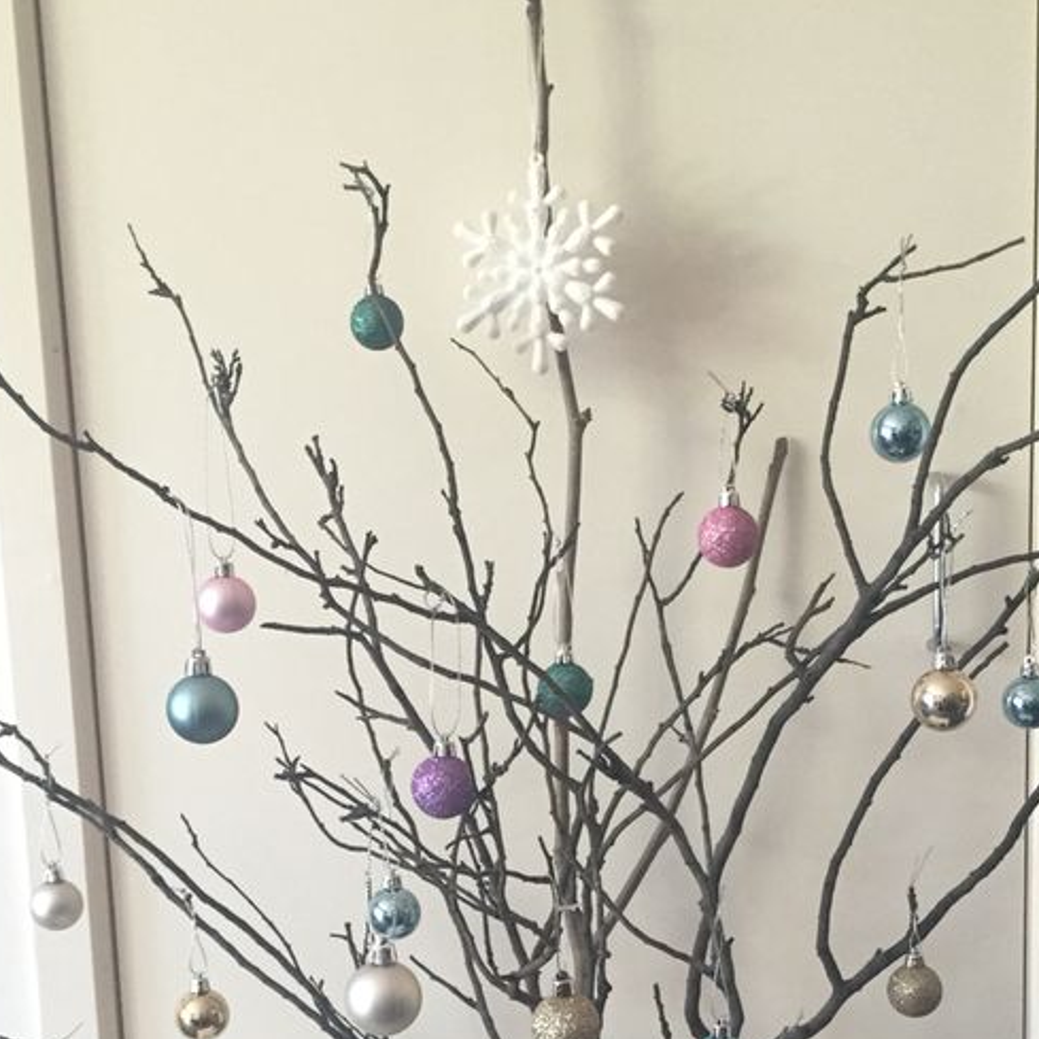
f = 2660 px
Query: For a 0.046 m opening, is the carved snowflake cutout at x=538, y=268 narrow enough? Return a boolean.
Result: false
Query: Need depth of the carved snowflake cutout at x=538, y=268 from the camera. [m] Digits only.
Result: 1.27
